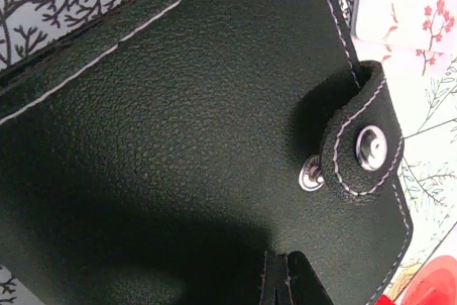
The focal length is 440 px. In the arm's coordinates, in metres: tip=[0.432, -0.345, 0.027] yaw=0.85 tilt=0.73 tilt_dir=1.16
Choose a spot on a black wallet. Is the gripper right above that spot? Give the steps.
Black wallet: at (177, 151)
Spot straight below the gripper: (232, 243)
Offset right in the image ≈ -0.021 m
Offset up in the image ≈ 0.032 m
Image right, in the arm's axes = (cos(yaw), sin(yaw)) = (cos(0.85), sin(0.85)) = (0.660, 0.751)
Image up, in the arm's axes = (-sin(yaw), cos(yaw)) = (-0.751, 0.660)
Move = offset right · image right + offset up · image up = -0.021 · (0.660, 0.751) + 0.032 · (-0.751, 0.660) = (-0.038, 0.005) m
New position = tip + move = (0.432, -0.345) + (-0.038, 0.005) = (0.394, -0.340) m
Distance to move = √((-0.038)² + 0.005²) = 0.038 m
Lined up (within 0.02 m)? 0.038 ≥ 0.02, so no
